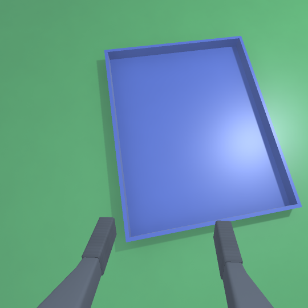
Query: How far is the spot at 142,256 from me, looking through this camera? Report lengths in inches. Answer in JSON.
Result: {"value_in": 9.8}
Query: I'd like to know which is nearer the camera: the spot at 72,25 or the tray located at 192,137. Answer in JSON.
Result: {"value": "tray located at 192,137"}
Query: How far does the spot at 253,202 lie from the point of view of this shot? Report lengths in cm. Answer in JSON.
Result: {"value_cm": 26.0}
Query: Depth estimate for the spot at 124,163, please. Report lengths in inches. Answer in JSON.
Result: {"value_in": 11.0}
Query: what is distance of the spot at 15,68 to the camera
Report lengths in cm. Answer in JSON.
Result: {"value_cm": 33.2}
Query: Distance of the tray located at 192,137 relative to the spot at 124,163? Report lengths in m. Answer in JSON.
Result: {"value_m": 0.097}
